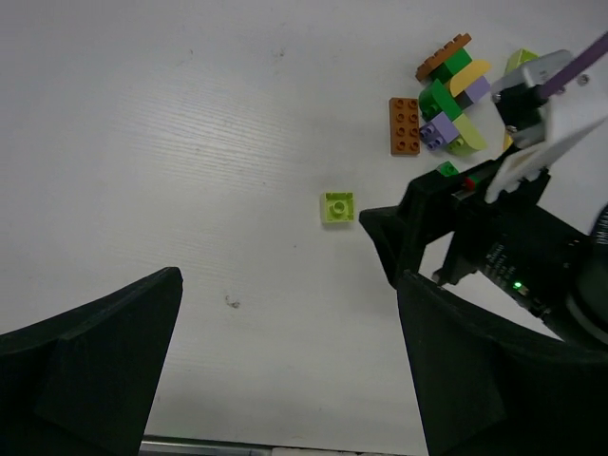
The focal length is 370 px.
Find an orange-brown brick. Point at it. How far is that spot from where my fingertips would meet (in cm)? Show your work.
Where the fingertips would meet: pixel (286, 276), depth: about 14.9 cm
Orange-brown brick: pixel (402, 108), depth: about 41.5 cm
Ahead = object depth - fingertip depth = 41.5 - 14.9 = 26.6 cm
Right of the fingertips: about 12.0 cm
Down from the fingertips: about -15.7 cm
Total distance = sqrt(ahead^2 + right^2 + down^2) = sqrt(26.6^2 + 12.0^2 + (-15.7)^2) = 33.1 cm
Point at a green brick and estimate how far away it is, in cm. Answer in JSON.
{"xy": [435, 100], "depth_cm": 39.8}
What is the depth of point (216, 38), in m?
0.39
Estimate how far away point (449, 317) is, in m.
0.10
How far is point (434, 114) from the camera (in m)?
0.41
